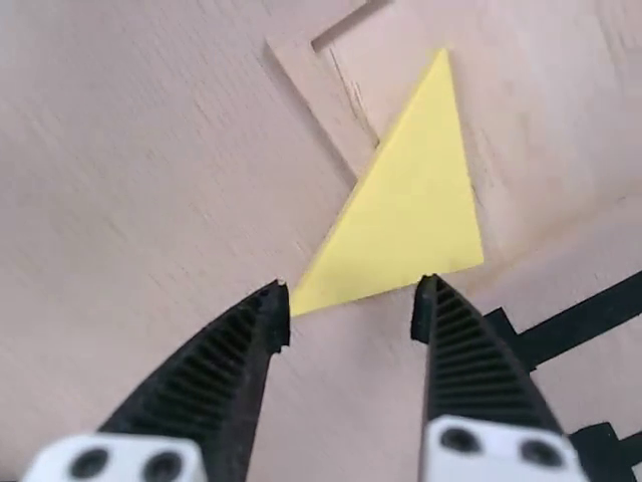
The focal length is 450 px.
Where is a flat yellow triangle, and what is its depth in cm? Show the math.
Location: (401, 222)
Edge pixels: (360, 178), (483, 250)
Size in the image = √((483 - 360)² + (250 - 178)²) = 143 px
Real size ≈ 5.2 cm
Depth = focal length · real size / size in the image = 450 · 5.2 / 143 = 16.4 cm
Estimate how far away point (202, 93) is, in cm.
14.7
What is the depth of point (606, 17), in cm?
14.0
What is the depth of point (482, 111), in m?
0.149
